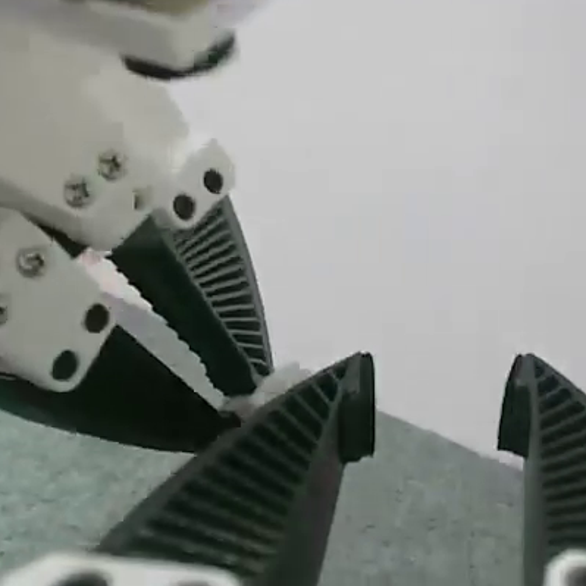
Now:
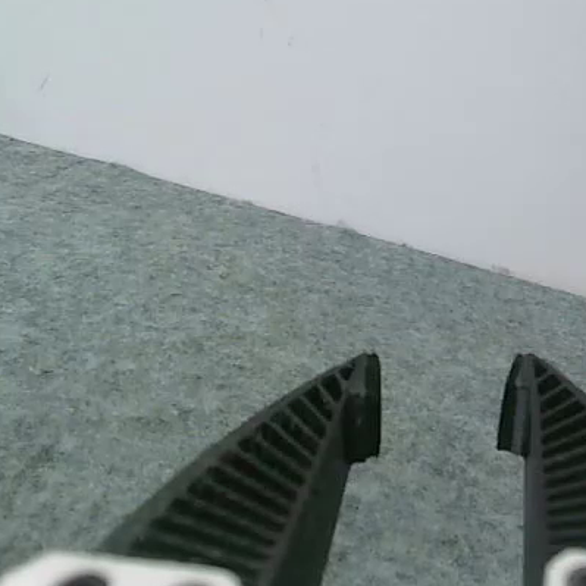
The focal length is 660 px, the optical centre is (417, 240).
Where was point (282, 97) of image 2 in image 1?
[476, 344]
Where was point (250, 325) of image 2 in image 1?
[434, 561]
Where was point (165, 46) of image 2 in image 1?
[387, 294]
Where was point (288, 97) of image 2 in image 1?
[481, 345]
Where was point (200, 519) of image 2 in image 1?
on the gripper
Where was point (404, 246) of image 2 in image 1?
hidden
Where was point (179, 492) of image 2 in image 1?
on the gripper
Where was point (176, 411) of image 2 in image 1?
out of view
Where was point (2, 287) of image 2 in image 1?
hidden
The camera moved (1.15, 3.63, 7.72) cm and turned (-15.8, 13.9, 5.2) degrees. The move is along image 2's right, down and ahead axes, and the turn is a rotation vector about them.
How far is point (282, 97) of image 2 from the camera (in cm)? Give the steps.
In image 1: (476, 344)
Lens distortion: small
Without the rotation = (476, 344) rotated by (15.8, -13.9, -5.2) degrees = (315, 162)
Disparity in y = 162 - 97 = 65 px
Pixels from centre = 162 - 240 = -78 px
Depth = (focal length · move down - pixels from centre · move ahead) / disparity = (660 · 3.63 - (-78) · 7.72) / 65 = (2395.8 - (-602.16)) / 65 = 2997.96 / 65 = 46.1 cm
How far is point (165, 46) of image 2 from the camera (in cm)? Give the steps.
In image 1: (387, 294)
Lens distortion: small
Without the rotation = (387, 294) rotated by (15.8, -13.9, -5.2) degrees = (216, 118)
Disparity in y = 118 - 46 = 72 px
Pixels from centre = 118 - 240 = -122 px
Depth = (focal length · move down - pixels from centre · move ahead) / disparity = (660 · 3.63 - (-122) · 7.72) / 72 = (2395.8 - (-941.84)) / 72 = 3337.64 / 72 = 46.4 cm
